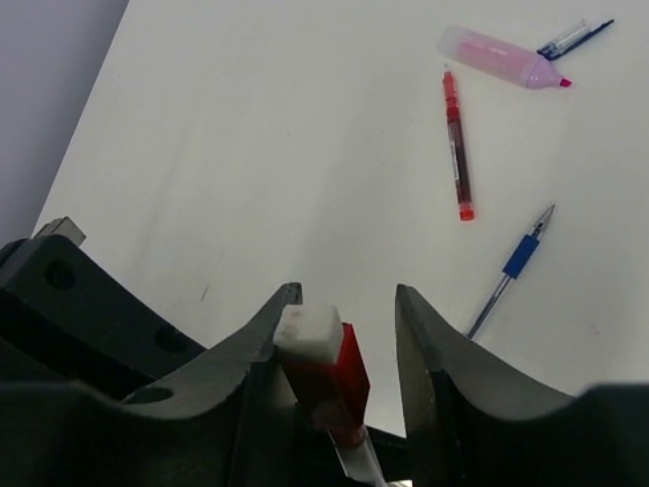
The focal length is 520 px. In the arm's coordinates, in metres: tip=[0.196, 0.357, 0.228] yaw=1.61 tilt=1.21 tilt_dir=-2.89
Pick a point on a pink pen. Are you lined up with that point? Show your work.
Pink pen: at (512, 64)
Spot straight below the gripper: (513, 343)
Error right in the picture ≈ 0.020 m
Error up in the picture ≈ 0.188 m
Picture right, in the arm's axes = (cos(yaw), sin(yaw)) = (cos(1.61), sin(1.61)) = (-0.039, 0.999)
Picture up, in the arm's axes = (-sin(yaw), cos(yaw)) = (-0.999, -0.039)
Move = error right × picture right + error up × picture up = 0.020 × (-0.039, 0.999) + 0.188 × (-0.999, -0.039) = (-0.189, 0.013) m
Goal = tip + move = (0.196, 0.357) + (-0.189, 0.013) = (0.007, 0.370) m
Distance to move = √((-0.189)² + 0.013²) = 0.189 m
Lined up (within 0.02 m)? 0.189 ≥ 0.02, so no
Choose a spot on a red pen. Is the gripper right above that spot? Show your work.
Red pen: at (452, 111)
Spot straight below the gripper: (513, 343)
Error right in the picture ≈ -0.026 m
Error up in the picture ≈ 0.166 m
Picture right, in the arm's axes = (cos(yaw), sin(yaw)) = (cos(1.61), sin(1.61)) = (-0.039, 0.999)
Picture up, in the arm's axes = (-sin(yaw), cos(yaw)) = (-0.999, -0.039)
Move = error right × picture right + error up × picture up = -0.026 × (-0.039, 0.999) + 0.166 × (-0.999, -0.039) = (-0.165, -0.032) m
Goal = tip + move = (0.196, 0.357) + (-0.165, -0.032) = (0.031, 0.325) m
Distance to move = √((-0.165)² + (-0.032)²) = 0.168 m
Lined up (within 0.02 m)? 0.168 ≥ 0.02, so no
